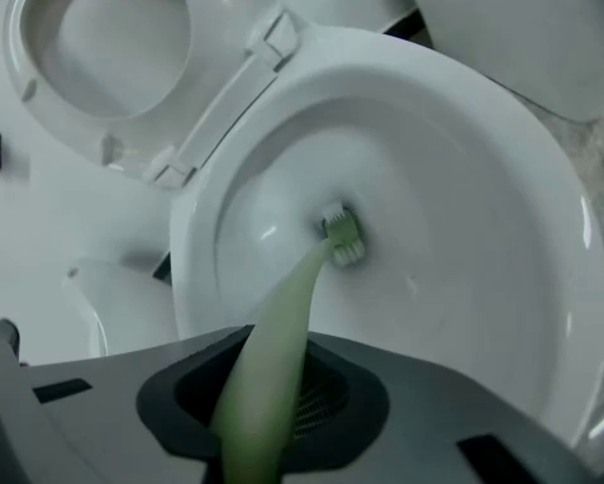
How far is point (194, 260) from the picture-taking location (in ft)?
0.696

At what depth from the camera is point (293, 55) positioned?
181 millimetres

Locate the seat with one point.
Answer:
[100,32]

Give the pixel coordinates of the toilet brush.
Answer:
(271, 369)

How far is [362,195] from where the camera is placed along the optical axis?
0.310m

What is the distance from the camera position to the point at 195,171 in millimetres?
248

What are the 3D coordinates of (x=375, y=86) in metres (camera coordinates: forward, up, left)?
(0.142, 0.138, -0.072)

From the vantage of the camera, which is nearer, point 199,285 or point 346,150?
point 199,285

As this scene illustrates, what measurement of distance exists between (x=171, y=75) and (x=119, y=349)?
34.20 inches

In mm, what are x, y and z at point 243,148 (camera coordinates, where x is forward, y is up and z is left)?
(234, 128, 77)

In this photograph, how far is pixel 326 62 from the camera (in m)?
0.152

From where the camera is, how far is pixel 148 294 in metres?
0.675

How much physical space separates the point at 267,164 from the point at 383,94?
20.2 cm

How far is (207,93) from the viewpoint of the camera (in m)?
0.181

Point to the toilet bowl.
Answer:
(479, 288)

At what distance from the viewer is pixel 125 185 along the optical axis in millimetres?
533

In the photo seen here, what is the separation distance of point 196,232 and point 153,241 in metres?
0.887

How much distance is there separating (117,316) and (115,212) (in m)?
0.449

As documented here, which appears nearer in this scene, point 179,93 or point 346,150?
point 179,93

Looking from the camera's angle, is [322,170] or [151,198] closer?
[322,170]
